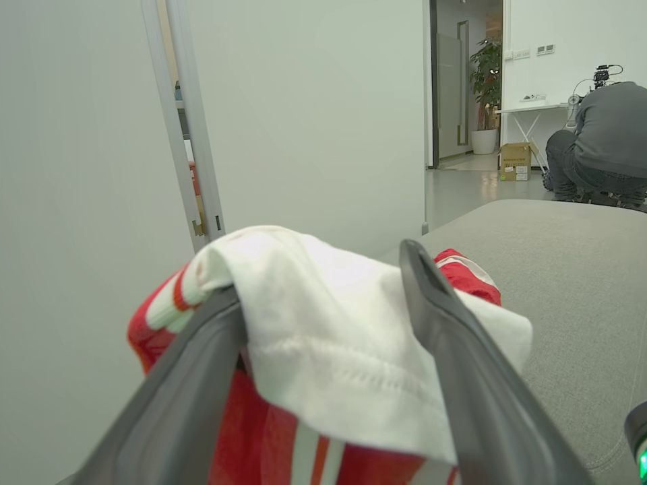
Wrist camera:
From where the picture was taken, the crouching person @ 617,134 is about sixty-eight inches away.
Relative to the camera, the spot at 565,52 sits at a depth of one hundred sixteen inches.
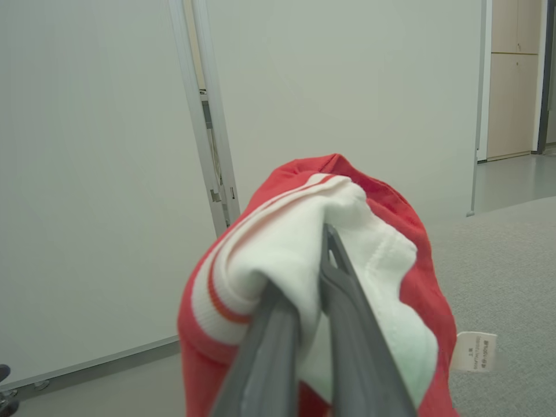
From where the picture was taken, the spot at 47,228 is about thirty inches away.
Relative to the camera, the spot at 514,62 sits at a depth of one hundred ten inches.
